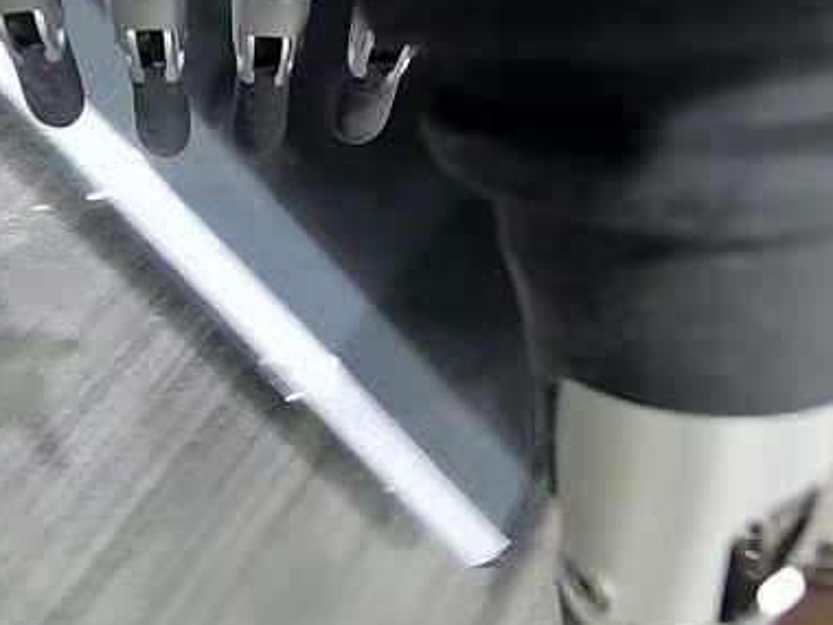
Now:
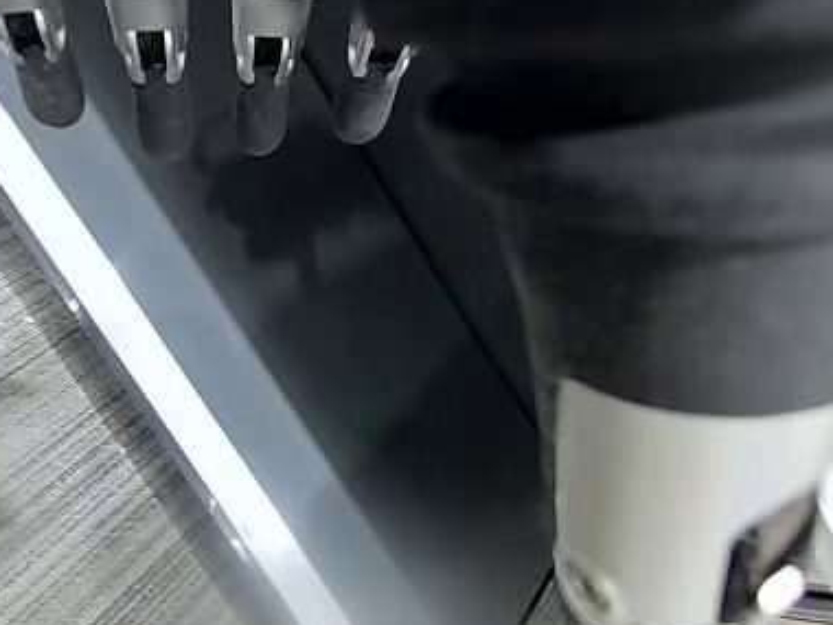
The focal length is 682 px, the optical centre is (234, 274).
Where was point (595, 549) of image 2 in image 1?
on the gripper
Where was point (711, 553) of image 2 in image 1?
on the gripper
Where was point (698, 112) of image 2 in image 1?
on the gripper
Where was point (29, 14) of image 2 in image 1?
on the gripper
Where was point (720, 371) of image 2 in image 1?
on the gripper
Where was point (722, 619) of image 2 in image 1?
on the gripper
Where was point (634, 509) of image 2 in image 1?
on the gripper
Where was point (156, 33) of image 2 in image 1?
on the gripper
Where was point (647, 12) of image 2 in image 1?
on the gripper
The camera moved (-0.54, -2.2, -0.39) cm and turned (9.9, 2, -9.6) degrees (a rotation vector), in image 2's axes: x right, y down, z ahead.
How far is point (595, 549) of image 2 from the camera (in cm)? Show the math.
Match in image 1: it moves with the camera, so can't triangulate
Depth by eye ≈ 7.7 cm
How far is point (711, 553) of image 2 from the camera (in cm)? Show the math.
Match in image 1: it moves with the camera, so can't triangulate
Depth by eye ≈ 6.9 cm
